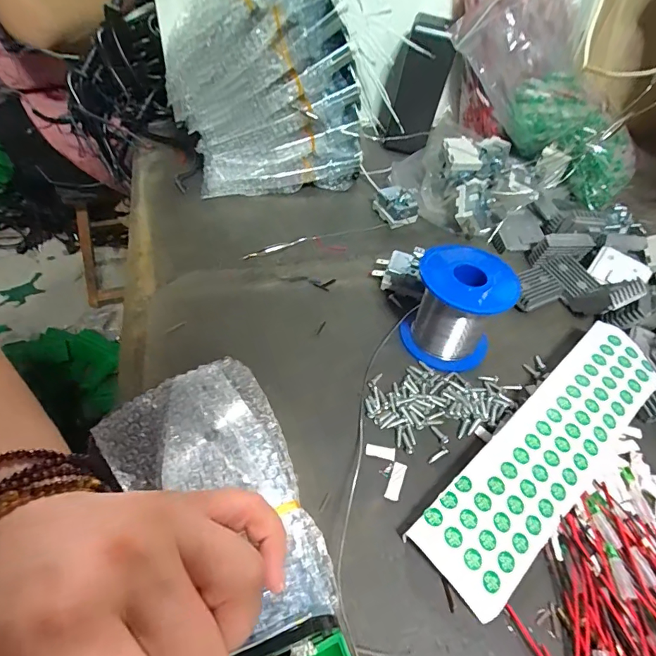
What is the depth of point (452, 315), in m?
0.269
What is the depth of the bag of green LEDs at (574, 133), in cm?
47.5
